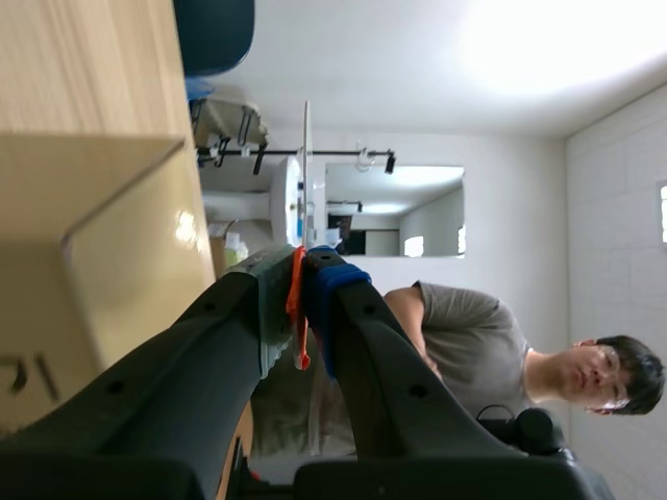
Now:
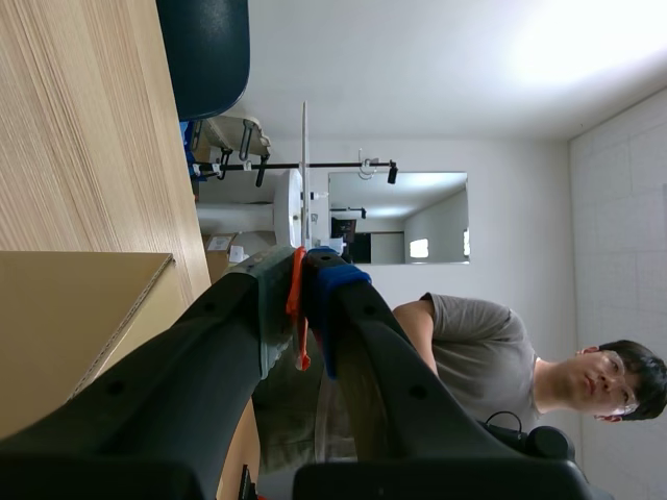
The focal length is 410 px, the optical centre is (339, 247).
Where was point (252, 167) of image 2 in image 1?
[251, 152]
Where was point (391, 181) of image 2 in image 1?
[388, 171]
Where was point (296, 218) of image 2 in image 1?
[293, 208]
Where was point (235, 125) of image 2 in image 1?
[233, 112]
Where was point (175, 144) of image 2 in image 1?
[179, 98]
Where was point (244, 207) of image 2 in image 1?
[241, 196]
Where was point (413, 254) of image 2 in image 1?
[408, 253]
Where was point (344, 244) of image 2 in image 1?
[340, 240]
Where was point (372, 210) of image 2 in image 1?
[368, 206]
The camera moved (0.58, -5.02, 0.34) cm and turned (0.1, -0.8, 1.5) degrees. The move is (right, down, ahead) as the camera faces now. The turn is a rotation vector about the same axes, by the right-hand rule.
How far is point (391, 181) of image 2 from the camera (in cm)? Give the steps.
Match in image 1: (388, 171)
Lens distortion: small
Without the rotation = (388, 171) rotated by (-0.1, 0.8, -1.5) degrees = (392, 170)
Disparity in y = 170 - 181 = -11 px
Pixels from centre = 170 - 247 = -77 px
Depth = (focal length * move down - pixels from centre * move ahead) / disparity = (410 * (-5.02) - (-77) * 0.34) / (-11) = (-2058.2 - (-26.18)) / (-11) = -2032.02 / (-11) = 184.7 cm
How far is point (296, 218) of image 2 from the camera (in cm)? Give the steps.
Match in image 1: (293, 208)
Lens distortion: small
Without the rotation = (293, 208) rotated by (-0.1, 0.8, -1.5) degrees = (298, 210)
Disparity in y = 210 - 218 = -8 px, too small to triangulate
Depth ~ 231.2 cm
